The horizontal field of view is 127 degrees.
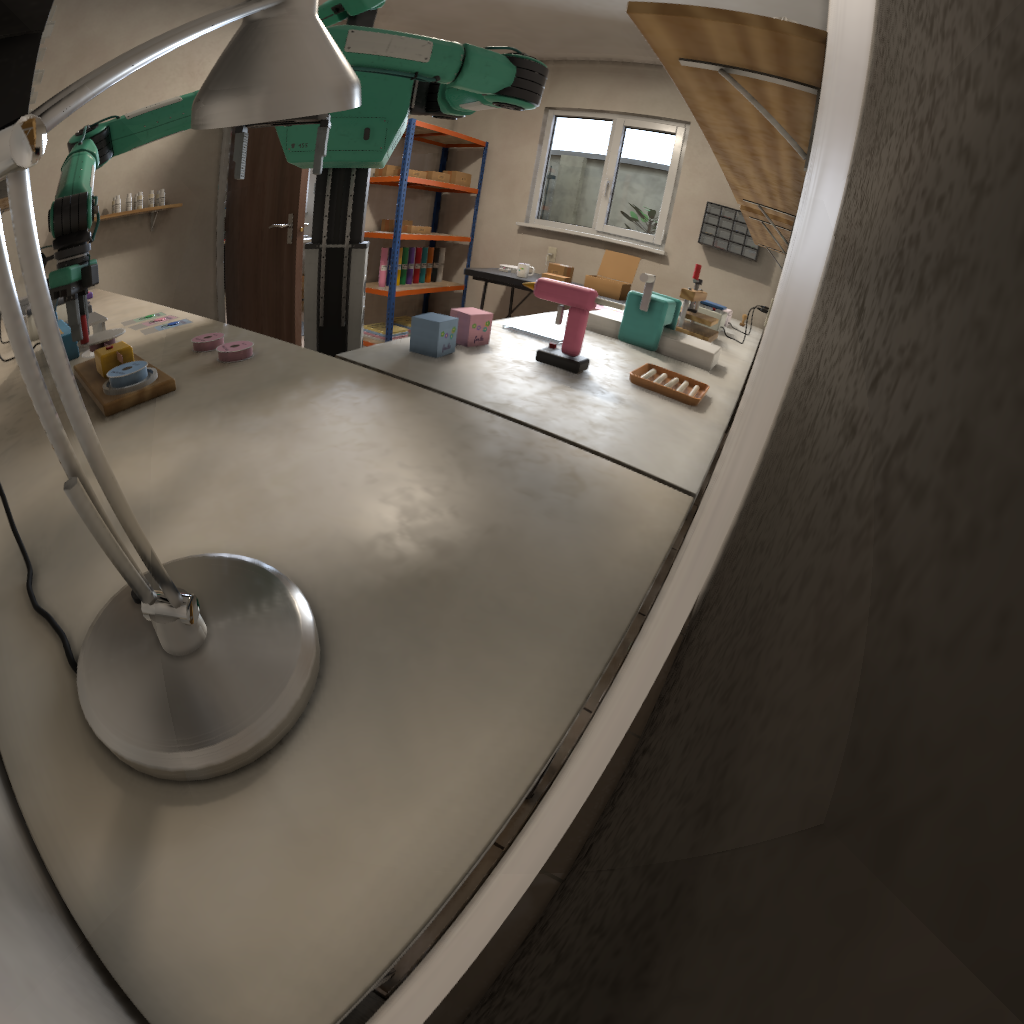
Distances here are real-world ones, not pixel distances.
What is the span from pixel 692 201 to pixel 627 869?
135.10 inches

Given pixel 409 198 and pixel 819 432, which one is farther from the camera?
pixel 409 198

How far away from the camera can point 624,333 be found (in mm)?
1098

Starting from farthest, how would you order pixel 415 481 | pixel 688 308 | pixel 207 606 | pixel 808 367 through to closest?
1. pixel 688 308
2. pixel 808 367
3. pixel 415 481
4. pixel 207 606

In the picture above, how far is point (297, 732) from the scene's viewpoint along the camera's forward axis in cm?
21.2

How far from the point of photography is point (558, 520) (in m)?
0.414

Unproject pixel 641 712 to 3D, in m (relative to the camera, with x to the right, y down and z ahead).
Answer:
(0.359, 0.556, 1.162)

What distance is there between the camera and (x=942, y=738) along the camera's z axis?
10.9 centimetres

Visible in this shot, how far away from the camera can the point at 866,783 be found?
0.476 feet

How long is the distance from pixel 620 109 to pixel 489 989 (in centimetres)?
426.6

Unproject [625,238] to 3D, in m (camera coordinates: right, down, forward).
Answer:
(0.829, -1.999, 2.892)

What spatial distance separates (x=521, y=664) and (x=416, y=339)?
0.641 meters

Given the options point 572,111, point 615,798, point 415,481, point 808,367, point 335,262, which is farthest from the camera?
point 572,111

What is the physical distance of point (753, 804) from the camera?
0.829 ft

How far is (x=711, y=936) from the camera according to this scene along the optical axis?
0.173m

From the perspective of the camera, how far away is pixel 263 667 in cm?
22.0

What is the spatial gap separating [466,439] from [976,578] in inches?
18.90

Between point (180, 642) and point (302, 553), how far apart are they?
0.131 meters

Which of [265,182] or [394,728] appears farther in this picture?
[265,182]

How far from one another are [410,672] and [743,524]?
1180 millimetres

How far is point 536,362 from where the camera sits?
2.686 ft

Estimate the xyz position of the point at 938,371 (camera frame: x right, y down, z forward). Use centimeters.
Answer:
(31.3, -10.3, 22.4)

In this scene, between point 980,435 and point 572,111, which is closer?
point 980,435
